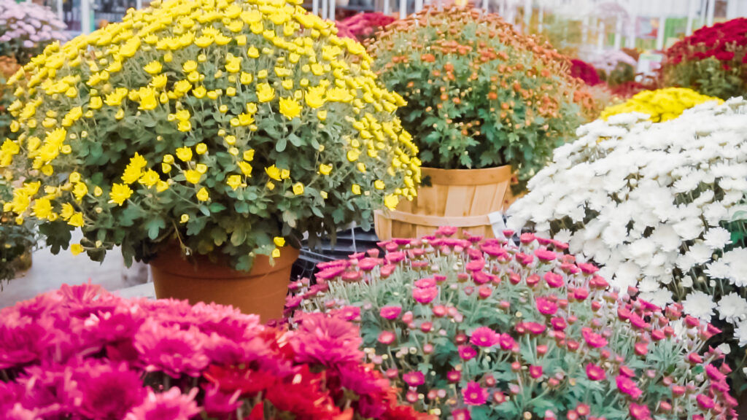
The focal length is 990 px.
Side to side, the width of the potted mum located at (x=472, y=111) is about 0.4 m.
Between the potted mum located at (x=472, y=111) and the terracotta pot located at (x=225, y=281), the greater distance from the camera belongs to the potted mum.
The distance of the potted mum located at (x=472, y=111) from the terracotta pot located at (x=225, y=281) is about 0.6 m.
